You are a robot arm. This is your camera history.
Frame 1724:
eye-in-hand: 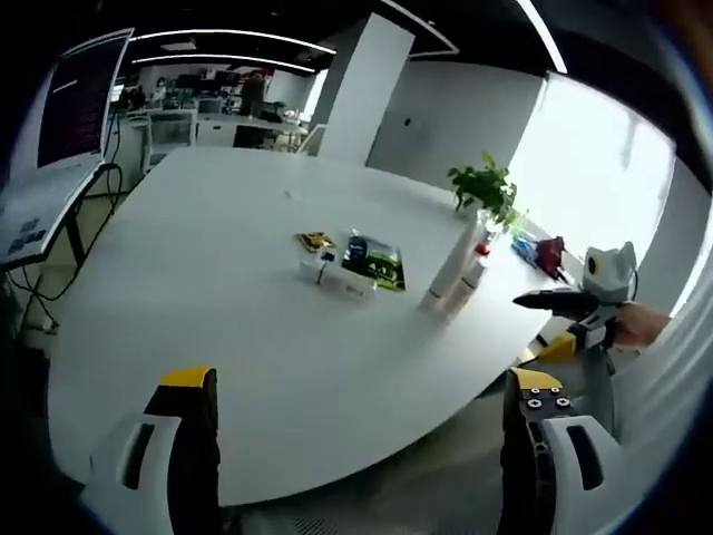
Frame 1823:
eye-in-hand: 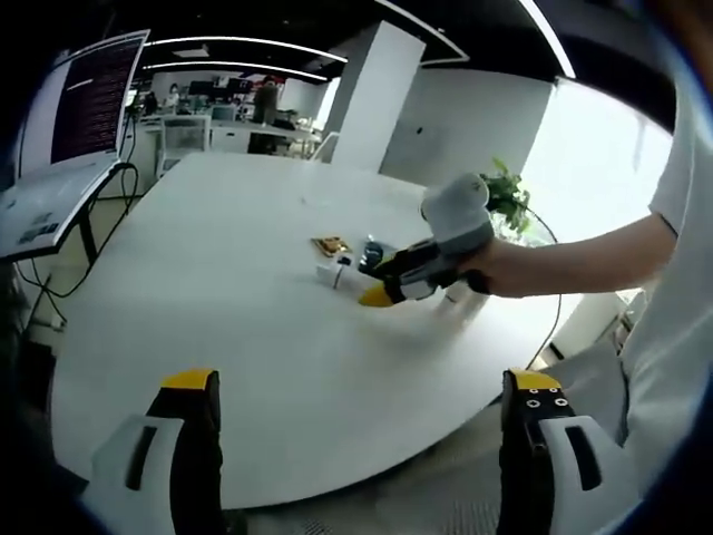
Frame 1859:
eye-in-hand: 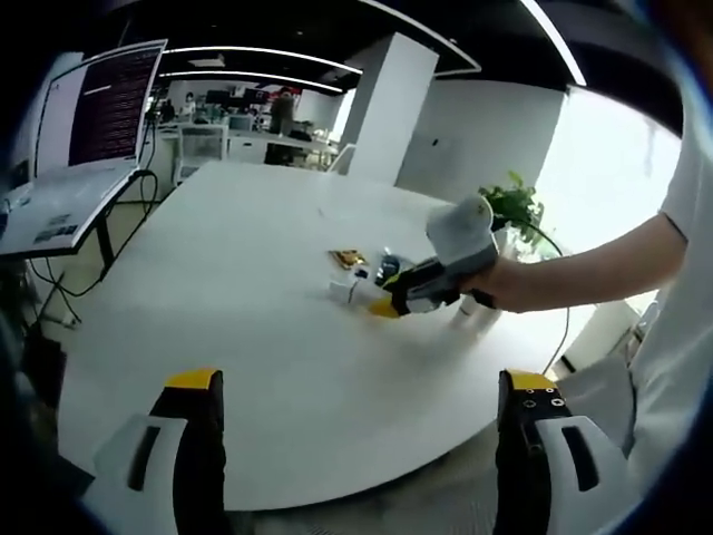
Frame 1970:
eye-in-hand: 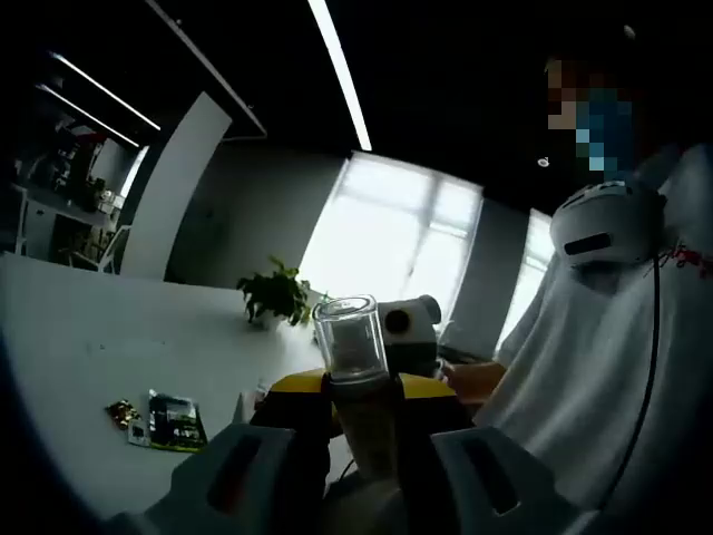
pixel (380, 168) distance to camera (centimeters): 281
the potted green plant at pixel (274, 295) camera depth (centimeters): 106
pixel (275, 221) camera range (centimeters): 283
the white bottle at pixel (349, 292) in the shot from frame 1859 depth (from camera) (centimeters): 35
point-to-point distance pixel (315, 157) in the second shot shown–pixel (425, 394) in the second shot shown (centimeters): 196
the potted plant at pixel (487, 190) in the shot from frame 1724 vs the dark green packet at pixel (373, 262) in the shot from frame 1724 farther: potted plant
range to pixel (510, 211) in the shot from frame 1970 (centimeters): 239
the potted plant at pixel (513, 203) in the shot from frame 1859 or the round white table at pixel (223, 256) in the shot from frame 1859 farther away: potted plant
